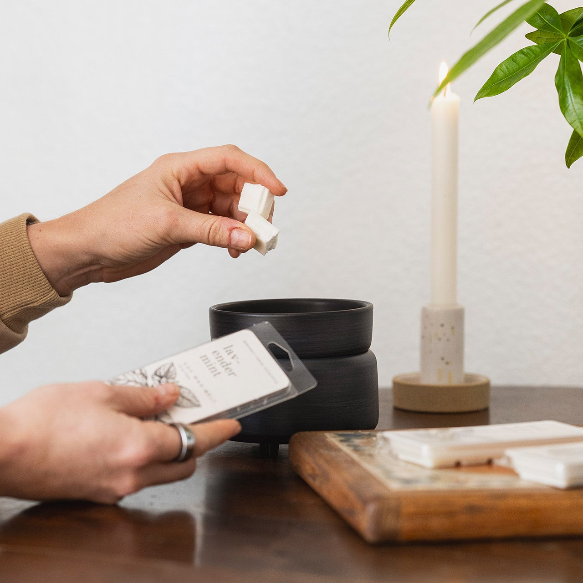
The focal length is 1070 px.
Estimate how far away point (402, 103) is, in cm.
118.0
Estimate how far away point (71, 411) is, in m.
0.600
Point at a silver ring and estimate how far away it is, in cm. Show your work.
Position in the image: (185, 442)
Opposite edges: (183, 424), (185, 460)
Span in the image = √((185 − 183)² + (460 − 424)²) = 36 px
Real span ≈ 2.1 cm
Distance from the camera = focal length × real span / span in the image = 1070 × 2.1 / 36 = 62.4 cm
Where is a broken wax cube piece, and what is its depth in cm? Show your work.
Position in the image: (262, 232)
Opposite edges: (251, 210), (270, 250)
Span in the image = √((270 − 251)² + (250 − 210)²) = 44 px
Real span ≈ 3.2 cm
Distance from the camera = focal length × real span / span in the image = 1070 × 3.2 / 44 = 77.8 cm
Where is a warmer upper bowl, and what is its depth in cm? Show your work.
Position in the image: (303, 324)
Opposite edges: (208, 313), (372, 330)
Span in the image = √((372 − 208)² + (330 − 313)²) = 165 px
Real span ≈ 11.0 cm
Distance from the camera = focal length × real span / span in the image = 1070 × 11.0 / 165 = 71.3 cm
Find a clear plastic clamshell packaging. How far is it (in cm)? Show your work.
Position in the image: (227, 376)
Opposite edges: (110, 383), (302, 365)
Span in the image = √((302 − 110)² + (383 − 365)²) = 193 px
Real span ≈ 12.1 cm
Distance from the camera = focal length × real span / span in the image = 1070 × 12.1 / 193 = 67.1 cm
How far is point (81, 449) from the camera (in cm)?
59.4
